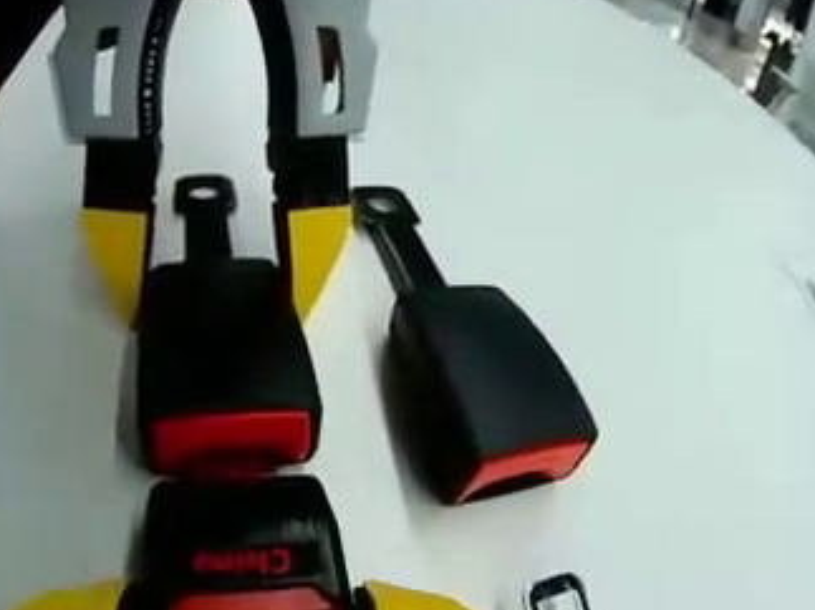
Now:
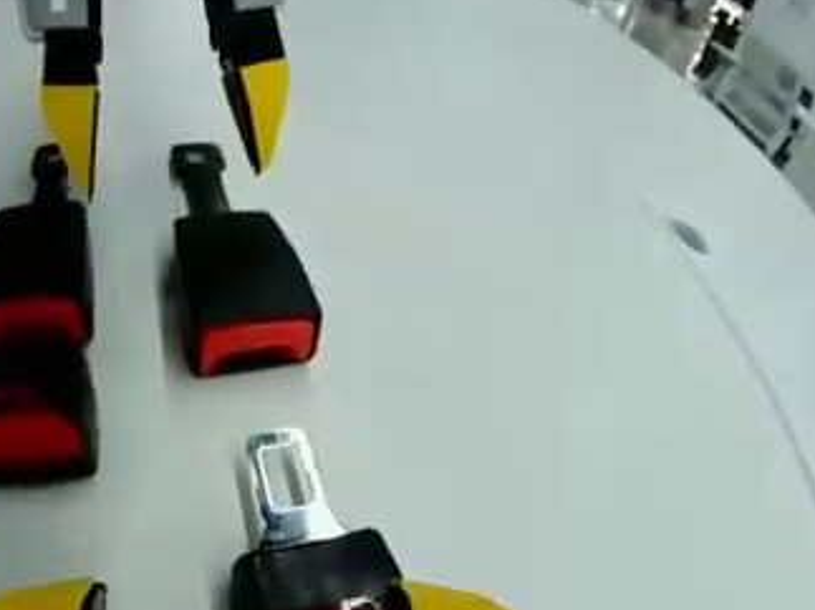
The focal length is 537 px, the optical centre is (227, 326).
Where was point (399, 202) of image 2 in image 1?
[590, 273]
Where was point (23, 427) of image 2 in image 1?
[256, 607]
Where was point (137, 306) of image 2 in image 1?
[346, 407]
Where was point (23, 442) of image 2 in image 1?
out of view
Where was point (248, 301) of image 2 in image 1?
[514, 418]
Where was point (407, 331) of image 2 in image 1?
[626, 432]
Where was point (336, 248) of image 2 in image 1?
[546, 330]
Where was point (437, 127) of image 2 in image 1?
[597, 180]
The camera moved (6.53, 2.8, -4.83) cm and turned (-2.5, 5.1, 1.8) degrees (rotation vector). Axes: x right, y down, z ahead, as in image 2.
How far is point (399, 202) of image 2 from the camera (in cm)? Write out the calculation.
Same point in image 1: (590, 273)
Lens distortion: too large to triangulate
Depth ≈ 29.2 cm
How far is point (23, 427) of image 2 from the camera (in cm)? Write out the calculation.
Same point in image 1: (256, 607)
Lens distortion: too large to triangulate
Depth ≈ 16.5 cm
